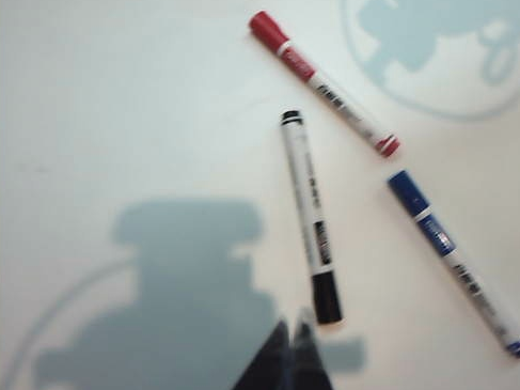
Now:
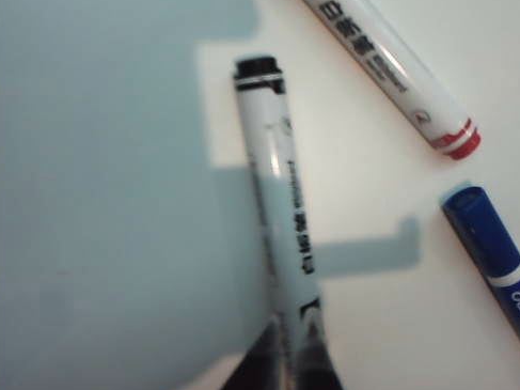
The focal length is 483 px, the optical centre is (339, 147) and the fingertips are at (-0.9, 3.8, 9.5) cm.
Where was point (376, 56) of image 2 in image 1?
[344, 106]
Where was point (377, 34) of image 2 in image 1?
[344, 97]
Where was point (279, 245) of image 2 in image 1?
[303, 193]
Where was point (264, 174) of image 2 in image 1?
[295, 160]
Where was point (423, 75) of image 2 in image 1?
[367, 113]
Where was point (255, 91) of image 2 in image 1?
[290, 123]
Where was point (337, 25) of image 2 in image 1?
[326, 95]
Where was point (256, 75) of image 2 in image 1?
[290, 116]
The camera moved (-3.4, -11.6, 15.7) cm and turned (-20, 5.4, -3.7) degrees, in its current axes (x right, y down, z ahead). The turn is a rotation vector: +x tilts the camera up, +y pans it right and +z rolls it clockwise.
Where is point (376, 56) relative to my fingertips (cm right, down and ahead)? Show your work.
In image 1: (344, 106)
Lens distortion: small
Corrected for the turn = (344, 106) rotated by (20, -5.4, 3.7) degrees = (305, -78)
Parallax in y = -78 − 56 = -134 px
Pixels from centre = -78 − 147 = -225 px
Depth = (focal length × move down − pixels from centre × move ahead) ÷ parallax = (483 × (-11.6) − (-225) × 15.7) ÷ (-134) = (-5602.8 − (-3532.5)) ÷ (-134) = -2070.3 ÷ (-134) = 15.5 cm
Right of the camera = (x − centre x) × depth ÷ focal length = (376 − 339) × 15.5 ÷ 483 = 1.2 cm
Down from the camera = (y − centre y) × depth ÷ focal length = (56 − 147) × 15.5 ÷ 483 = -2.9 cm
Offset = (right, down, depth) − fingertips = (1.2, -2.9, 15.5) − (-0.9, 3.8, 9.5) = (2.1, -6.7, 6.0) cm
Between the fingers? no
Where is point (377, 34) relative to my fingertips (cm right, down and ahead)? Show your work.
In image 1: (344, 97)
Lens distortion: small
Corrected for the turn = (344, 97) rotated by (20, -5.4, 3.7) degrees = (306, -89)
Parallax in y = -89 − 34 = -123 px
Pixels from centre = -89 − 147 = -236 px
Depth = (focal length × move down − pixels from centre × move ahead) ÷ parallax = (483 × (-11.6) − (-236) × 15.7) ÷ (-123) = (-5602.8 − (-3705.2)) ÷ (-123) = -1897.6 ÷ (-123) = 15.4 cm
Right of the camera = (x − centre x) × depth ÷ focal length = (377 − 339) × 15.4 ÷ 483 = 1.2 cm
Down from the camera = (y − centre y) × depth ÷ focal length = (34 − 147) × 15.4 ÷ 483 = -3.6 cm
Offset = (right, down, depth) − fingertips = (1.2, -3.6, 15.4) − (-0.9, 3.8, 9.5) = (2.1, -7.4, 5.9) cm
Between the fingers? no
